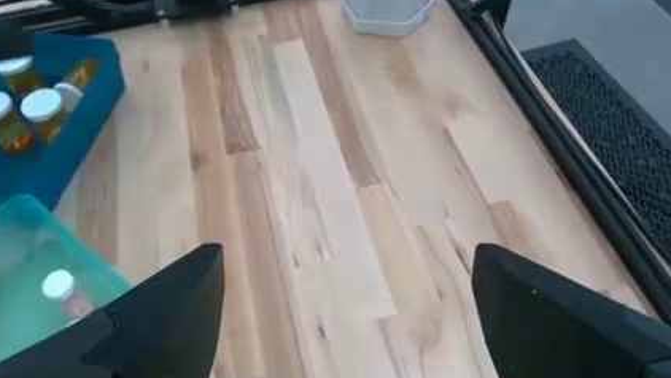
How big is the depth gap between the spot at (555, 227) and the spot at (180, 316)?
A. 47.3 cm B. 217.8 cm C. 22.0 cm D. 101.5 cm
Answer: A. 47.3 cm
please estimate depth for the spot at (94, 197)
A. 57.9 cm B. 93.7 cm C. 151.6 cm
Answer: A. 57.9 cm
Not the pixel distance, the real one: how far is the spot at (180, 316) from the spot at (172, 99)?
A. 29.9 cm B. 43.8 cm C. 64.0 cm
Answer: C. 64.0 cm
